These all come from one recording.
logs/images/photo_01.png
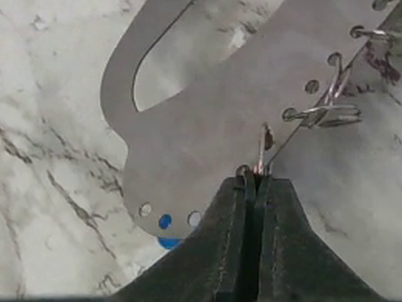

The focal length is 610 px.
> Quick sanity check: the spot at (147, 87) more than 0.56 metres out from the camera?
No.
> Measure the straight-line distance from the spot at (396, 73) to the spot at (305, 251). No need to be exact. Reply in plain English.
Straight-line distance, the spot at (396, 73) to the spot at (305, 251): 0.11 metres.
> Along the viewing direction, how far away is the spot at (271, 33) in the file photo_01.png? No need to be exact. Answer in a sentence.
The camera is separated from the spot at (271, 33) in the file photo_01.png by 0.17 metres.
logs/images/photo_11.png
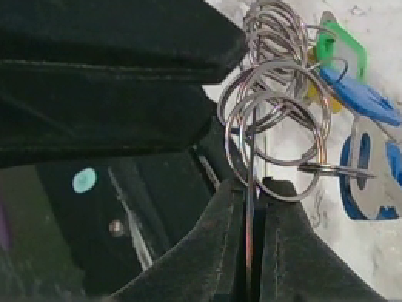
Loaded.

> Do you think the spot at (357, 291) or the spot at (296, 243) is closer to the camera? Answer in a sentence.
Of the spot at (357, 291) and the spot at (296, 243), the camera is closer to the spot at (357, 291).
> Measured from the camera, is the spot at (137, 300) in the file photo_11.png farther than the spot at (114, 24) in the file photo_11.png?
No.
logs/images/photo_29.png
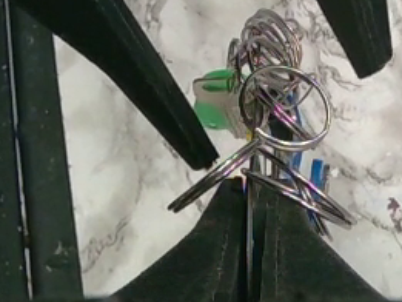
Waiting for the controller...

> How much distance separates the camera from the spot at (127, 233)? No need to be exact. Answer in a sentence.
By my estimate, the spot at (127, 233) is 0.40 metres from the camera.
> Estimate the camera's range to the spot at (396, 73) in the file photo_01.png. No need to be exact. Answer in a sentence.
The depth of the spot at (396, 73) in the file photo_01.png is 0.19 metres.
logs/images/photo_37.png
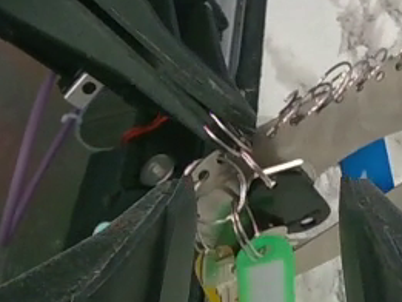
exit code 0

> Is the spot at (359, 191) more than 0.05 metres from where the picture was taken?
Yes.
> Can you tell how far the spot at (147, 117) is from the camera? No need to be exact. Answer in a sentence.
The image puts the spot at (147, 117) at a depth of 0.54 metres.
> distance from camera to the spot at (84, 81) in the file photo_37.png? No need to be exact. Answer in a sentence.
The estimated depth of the spot at (84, 81) in the file photo_37.png from the camera is 0.26 metres.
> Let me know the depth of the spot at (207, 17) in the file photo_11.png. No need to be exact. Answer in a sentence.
In camera coordinates, the spot at (207, 17) in the file photo_11.png has a depth of 0.13 metres.
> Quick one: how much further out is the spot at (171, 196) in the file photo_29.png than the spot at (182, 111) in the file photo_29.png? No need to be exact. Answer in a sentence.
Behind the spot at (182, 111) in the file photo_29.png, at a greater camera distance, sits the spot at (171, 196) in the file photo_29.png, by 0.28 metres.
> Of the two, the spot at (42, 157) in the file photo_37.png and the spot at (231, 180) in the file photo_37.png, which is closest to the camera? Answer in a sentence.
Of the spot at (231, 180) in the file photo_37.png and the spot at (42, 157) in the file photo_37.png, the one nearer the lens is the spot at (231, 180) in the file photo_37.png.
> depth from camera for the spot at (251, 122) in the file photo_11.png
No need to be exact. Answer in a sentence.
The spot at (251, 122) in the file photo_11.png appears at a camera distance of 0.14 metres.
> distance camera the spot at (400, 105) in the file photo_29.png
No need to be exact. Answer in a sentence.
The estimated depth of the spot at (400, 105) in the file photo_29.png from the camera is 0.44 metres.
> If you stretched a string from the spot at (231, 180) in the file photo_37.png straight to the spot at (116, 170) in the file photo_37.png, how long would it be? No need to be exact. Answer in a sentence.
The spot at (231, 180) in the file photo_37.png and the spot at (116, 170) in the file photo_37.png are 0.33 metres apart.
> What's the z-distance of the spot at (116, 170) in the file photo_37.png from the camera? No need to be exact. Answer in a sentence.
From the lens, the spot at (116, 170) in the file photo_37.png is about 0.52 metres away.
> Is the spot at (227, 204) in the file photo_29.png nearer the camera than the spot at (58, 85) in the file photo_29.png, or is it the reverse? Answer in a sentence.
Of the spot at (227, 204) in the file photo_29.png and the spot at (58, 85) in the file photo_29.png, the camera is closer to the spot at (227, 204) in the file photo_29.png.
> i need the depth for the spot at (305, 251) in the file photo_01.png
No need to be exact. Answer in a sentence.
In camera coordinates, the spot at (305, 251) in the file photo_01.png has a depth of 0.09 metres.
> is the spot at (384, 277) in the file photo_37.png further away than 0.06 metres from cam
Yes.
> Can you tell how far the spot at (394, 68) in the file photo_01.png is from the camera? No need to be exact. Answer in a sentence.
The spot at (394, 68) in the file photo_01.png has a depth from the camera of 0.19 metres.
